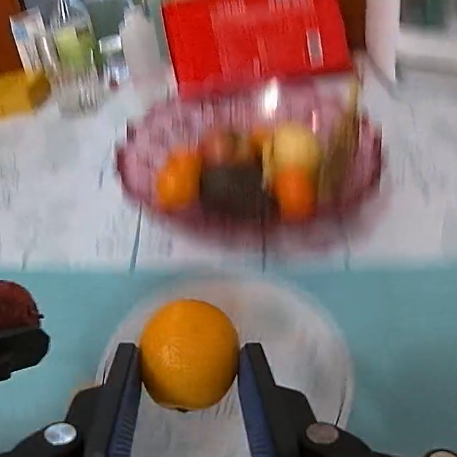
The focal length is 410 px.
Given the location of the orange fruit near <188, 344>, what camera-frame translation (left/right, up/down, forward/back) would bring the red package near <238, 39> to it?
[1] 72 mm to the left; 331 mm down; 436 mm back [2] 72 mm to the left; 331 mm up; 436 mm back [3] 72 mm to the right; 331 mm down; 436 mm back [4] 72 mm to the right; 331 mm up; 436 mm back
1
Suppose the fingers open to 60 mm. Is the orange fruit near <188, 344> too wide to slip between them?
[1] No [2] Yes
1
